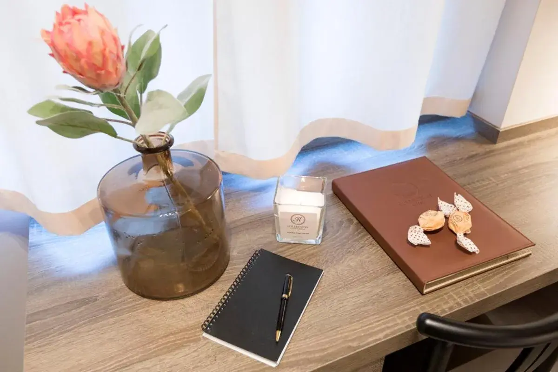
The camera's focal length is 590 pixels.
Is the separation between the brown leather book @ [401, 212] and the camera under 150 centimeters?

yes

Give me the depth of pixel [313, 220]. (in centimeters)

92 centimeters

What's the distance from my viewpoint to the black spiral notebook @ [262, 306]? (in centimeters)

85 centimeters

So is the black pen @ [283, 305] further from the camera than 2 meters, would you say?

no

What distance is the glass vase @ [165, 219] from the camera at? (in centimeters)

83 centimeters

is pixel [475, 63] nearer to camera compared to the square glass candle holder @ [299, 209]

no

